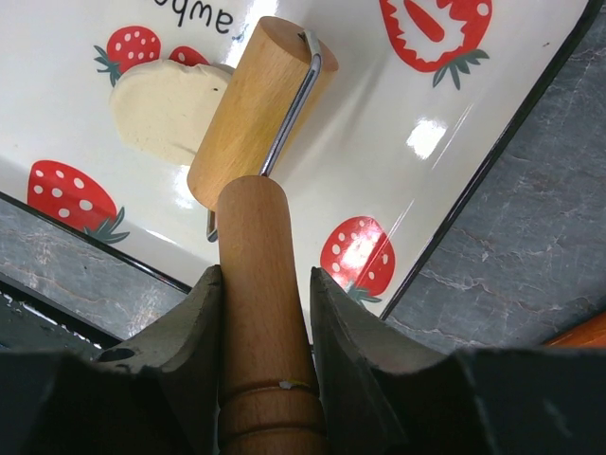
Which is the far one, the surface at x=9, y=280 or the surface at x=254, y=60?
surface at x=9, y=280
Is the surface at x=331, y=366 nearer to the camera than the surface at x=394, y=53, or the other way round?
surface at x=331, y=366
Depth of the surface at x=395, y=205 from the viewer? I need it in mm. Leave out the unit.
237
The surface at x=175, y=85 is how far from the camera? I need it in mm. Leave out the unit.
228
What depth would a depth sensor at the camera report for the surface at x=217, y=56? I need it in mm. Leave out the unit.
221
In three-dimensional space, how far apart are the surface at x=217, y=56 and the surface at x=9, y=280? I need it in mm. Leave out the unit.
257
